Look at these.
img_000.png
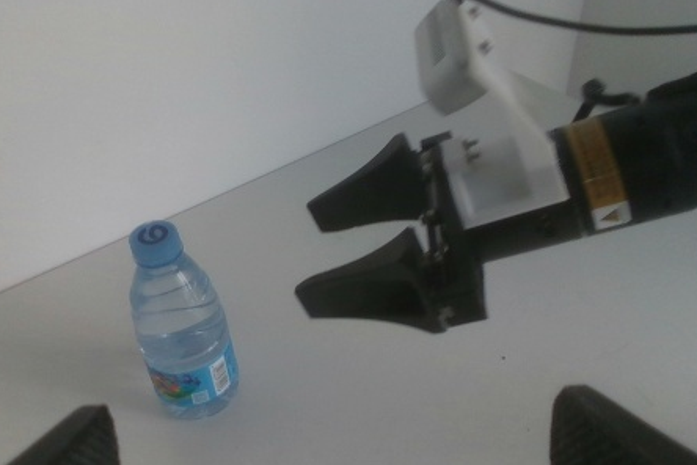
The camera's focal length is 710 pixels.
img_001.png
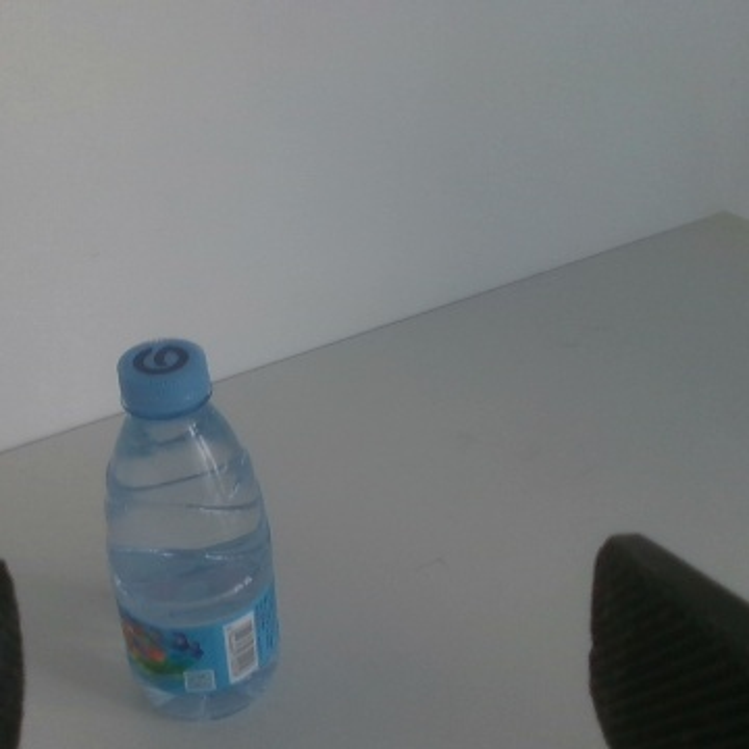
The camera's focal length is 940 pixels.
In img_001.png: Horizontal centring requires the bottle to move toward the right.
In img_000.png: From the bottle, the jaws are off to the right as seen in the photo.
